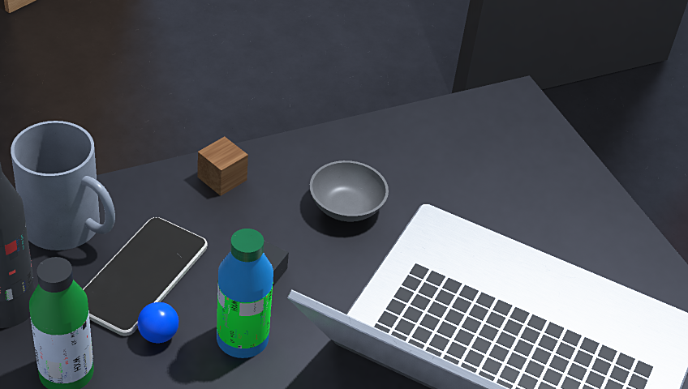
The camera depth at point (355,46) is 2.7 m.
In this image, the depth of the ball @ (157,322) is roughly 1.2 m.
The distance from the camera to the bottle @ (61,327) is 1.1 m.
The range from the camera to the cube @ (222,165) is 1.3 m.
Measured from the camera, the mug @ (61,195) is 1.2 m away.
A string stretched from the bottle @ (61,327) to the mug @ (61,195) would measure 0.2 m.
The photo places point (477,357) at a depth of 1.2 m.
